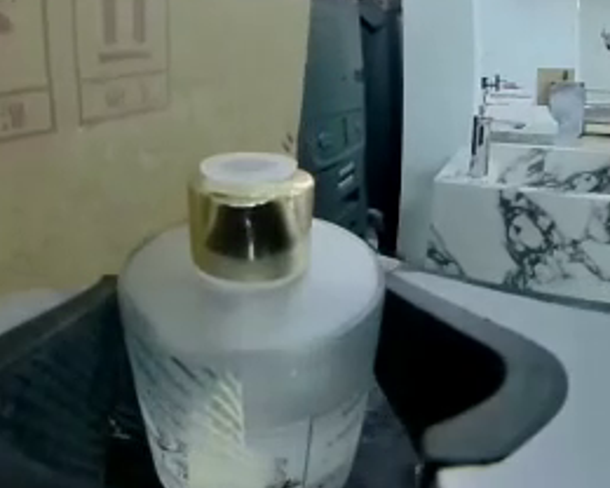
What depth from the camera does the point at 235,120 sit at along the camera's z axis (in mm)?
211

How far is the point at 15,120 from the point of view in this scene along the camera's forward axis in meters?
0.104

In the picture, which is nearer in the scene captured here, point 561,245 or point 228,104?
point 228,104

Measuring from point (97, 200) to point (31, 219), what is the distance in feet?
0.107

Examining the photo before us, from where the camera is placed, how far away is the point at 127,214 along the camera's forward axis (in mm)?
174

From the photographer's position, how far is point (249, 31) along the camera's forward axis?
0.183 metres

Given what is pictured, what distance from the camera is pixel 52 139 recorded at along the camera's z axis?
121 millimetres

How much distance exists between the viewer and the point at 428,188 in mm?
1295

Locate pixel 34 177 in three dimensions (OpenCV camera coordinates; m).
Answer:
(-0.112, -0.020, 0.122)

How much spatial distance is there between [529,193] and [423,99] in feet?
2.130

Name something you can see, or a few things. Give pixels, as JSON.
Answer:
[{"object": "bottle", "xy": [249, 360]}]

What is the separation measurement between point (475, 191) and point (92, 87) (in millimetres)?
718

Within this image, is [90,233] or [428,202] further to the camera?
[428,202]

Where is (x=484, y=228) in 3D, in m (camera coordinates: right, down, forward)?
(0.367, -0.015, 0.728)

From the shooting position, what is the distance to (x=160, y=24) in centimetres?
13.3

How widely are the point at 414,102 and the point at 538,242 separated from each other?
70.3 centimetres

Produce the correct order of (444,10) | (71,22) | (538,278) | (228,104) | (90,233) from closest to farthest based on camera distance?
(71,22)
(90,233)
(228,104)
(538,278)
(444,10)

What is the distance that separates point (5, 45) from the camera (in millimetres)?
86
